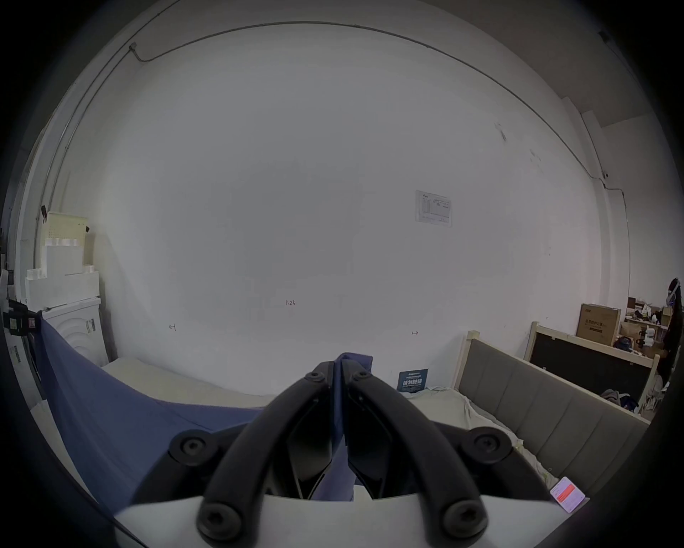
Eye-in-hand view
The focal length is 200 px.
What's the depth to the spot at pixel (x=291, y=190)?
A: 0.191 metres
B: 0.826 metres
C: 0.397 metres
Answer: B
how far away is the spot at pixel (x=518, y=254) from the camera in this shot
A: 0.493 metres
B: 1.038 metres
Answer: B
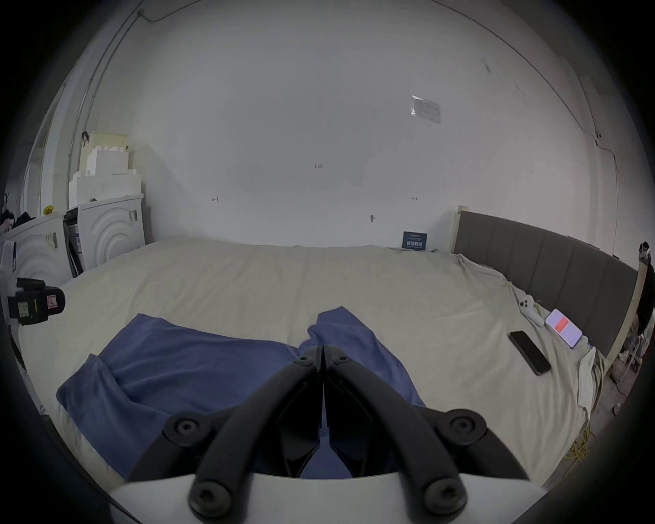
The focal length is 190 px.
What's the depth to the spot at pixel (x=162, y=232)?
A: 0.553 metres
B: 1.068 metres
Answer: B
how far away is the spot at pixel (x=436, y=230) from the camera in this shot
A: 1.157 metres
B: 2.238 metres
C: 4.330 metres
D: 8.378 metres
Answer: A
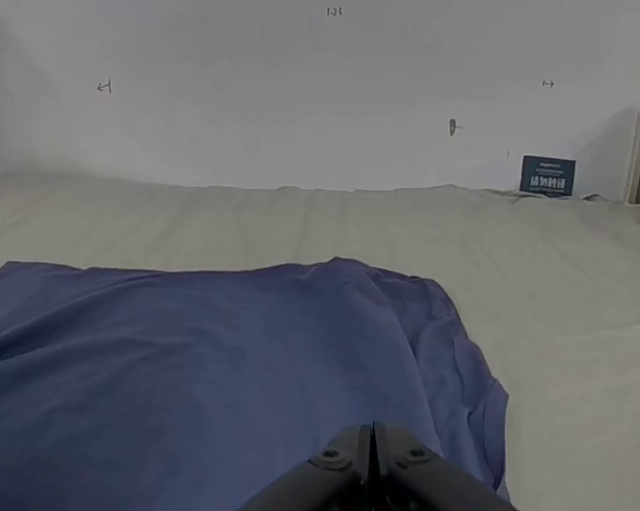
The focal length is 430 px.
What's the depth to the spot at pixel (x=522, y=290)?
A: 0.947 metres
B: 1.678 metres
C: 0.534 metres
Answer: C
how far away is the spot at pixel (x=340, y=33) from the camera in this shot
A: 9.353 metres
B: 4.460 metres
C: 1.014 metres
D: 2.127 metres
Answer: C
